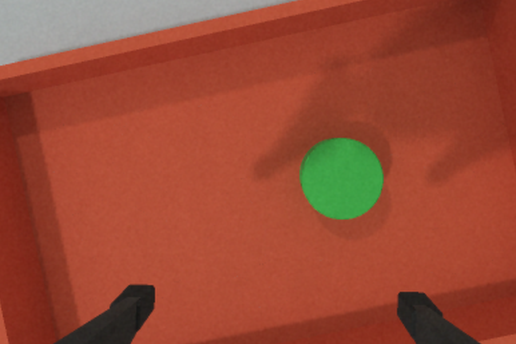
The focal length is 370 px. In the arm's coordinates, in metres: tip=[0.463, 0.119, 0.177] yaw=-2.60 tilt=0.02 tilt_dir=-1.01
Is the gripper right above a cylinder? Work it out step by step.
Cylinder: at (341, 178)
Going straight down, the gripper lands at: (276, 237)
Gap right in the image ≈ 0.034 m
Gap up in the image ≈ 0.039 m
Image right, in the arm's axes = (cos(yaw), sin(yaw)) = (cos(-2.60), sin(-2.60)) = (-0.857, -0.516)
Image up, in the arm's axes = (-sin(yaw), cos(yaw)) = (0.516, -0.857)
Move = gap right × image right + gap up × image up = 0.034 × (-0.857, -0.516) + 0.039 × (0.516, -0.857) = (-0.009, -0.051) m
Target = tip + move = (0.463, 0.119) + (-0.009, -0.051) = (0.454, 0.068) m
Distance to move = √((-0.009)² + (-0.051)²) = 0.052 m
Lined up (within 0.02 m)? 0.052 ≥ 0.02, so no
